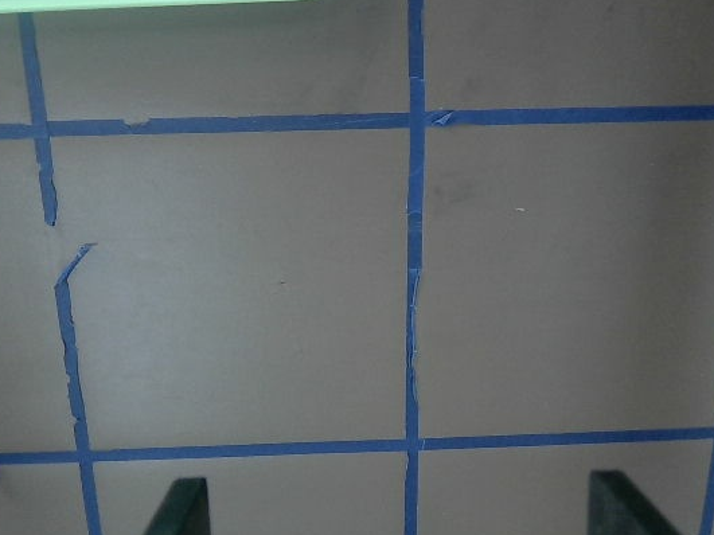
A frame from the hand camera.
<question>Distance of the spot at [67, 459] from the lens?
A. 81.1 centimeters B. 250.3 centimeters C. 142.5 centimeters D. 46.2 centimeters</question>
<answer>D</answer>
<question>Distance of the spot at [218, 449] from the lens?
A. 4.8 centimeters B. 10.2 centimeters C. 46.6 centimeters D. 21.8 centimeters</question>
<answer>C</answer>
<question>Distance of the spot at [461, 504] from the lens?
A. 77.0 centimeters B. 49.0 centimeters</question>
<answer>B</answer>
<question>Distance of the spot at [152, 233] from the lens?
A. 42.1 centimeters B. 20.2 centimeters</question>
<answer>A</answer>
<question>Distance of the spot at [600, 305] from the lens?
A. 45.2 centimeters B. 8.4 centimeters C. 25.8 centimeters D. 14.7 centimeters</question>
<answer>A</answer>
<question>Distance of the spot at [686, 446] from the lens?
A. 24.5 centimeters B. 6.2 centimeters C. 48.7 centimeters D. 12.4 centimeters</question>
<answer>C</answer>
